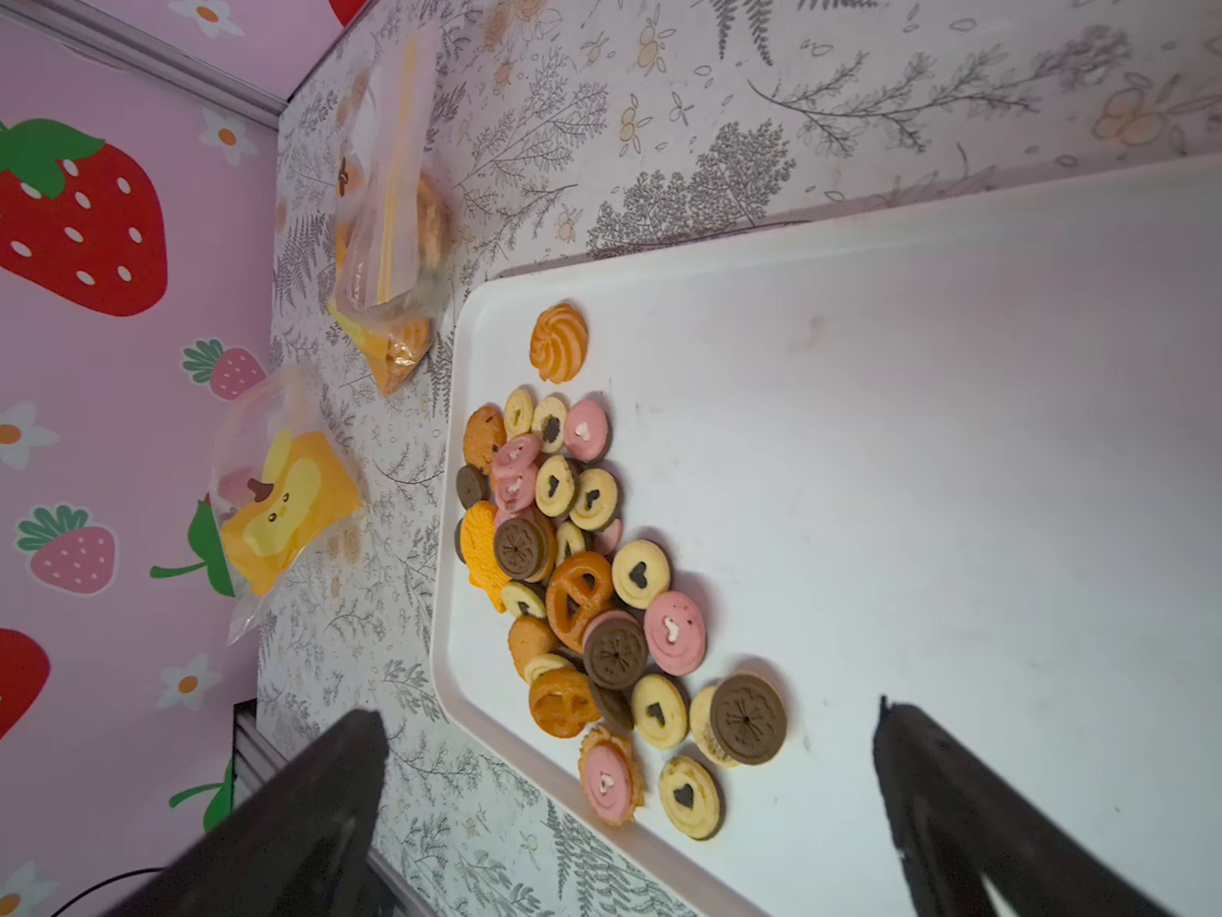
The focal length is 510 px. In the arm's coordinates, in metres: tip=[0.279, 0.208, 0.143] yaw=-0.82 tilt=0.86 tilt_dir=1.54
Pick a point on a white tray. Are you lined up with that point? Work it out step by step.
White tray: at (991, 431)
Going straight down, the gripper lands at: (849, 622)
Offset right in the image ≈ 0.048 m
Offset up in the image ≈ 0.065 m
Image right, in the arm's axes = (cos(yaw), sin(yaw)) = (cos(-0.82), sin(-0.82)) = (0.682, -0.731)
Image up, in the arm's axes = (-sin(yaw), cos(yaw)) = (0.731, 0.682)
Move = offset right × image right + offset up × image up = 0.048 × (0.682, -0.731) + 0.065 × (0.731, 0.682) = (0.080, 0.009) m
New position = tip + move = (0.279, 0.208) + (0.080, 0.009) = (0.359, 0.217) m
Distance to move = √(0.080² + 0.009²) = 0.081 m
Lined up (within 0.02 m)? 0.081 ≥ 0.02, so no
